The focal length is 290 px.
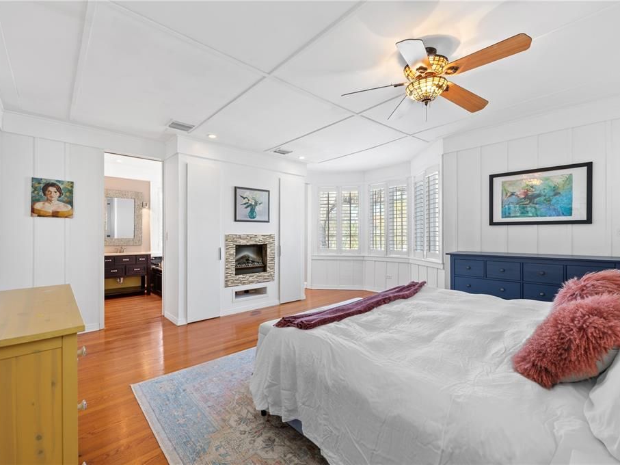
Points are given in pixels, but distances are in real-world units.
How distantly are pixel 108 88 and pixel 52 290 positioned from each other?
210 centimetres

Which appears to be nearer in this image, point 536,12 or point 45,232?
point 536,12

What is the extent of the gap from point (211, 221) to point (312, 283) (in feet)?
10.4

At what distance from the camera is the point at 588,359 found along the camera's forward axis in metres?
1.11

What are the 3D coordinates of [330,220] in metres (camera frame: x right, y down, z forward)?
(0.47, -0.28, 6.85)

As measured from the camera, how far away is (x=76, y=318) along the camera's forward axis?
113 centimetres

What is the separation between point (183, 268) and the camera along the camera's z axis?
4.19 metres

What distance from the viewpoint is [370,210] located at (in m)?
6.55

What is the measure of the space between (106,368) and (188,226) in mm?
1989

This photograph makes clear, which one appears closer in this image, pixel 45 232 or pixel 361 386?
pixel 361 386

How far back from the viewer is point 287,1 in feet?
5.75

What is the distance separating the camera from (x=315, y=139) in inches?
169

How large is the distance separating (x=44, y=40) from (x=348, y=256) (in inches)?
224

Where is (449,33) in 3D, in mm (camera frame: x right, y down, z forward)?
(958, -1366, 2028)

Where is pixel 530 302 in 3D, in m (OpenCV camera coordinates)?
(1.78, 0.57, 2.39)

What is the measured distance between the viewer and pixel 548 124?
3.43m

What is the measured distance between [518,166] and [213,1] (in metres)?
3.74

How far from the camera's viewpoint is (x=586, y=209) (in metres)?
3.22

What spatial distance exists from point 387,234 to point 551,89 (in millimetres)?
3750

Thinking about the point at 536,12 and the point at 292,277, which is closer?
the point at 536,12

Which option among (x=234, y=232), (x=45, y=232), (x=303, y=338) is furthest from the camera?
(x=234, y=232)

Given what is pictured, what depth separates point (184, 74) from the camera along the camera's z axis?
2.52 m

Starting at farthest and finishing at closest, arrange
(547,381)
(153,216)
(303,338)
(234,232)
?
1. (153,216)
2. (234,232)
3. (303,338)
4. (547,381)
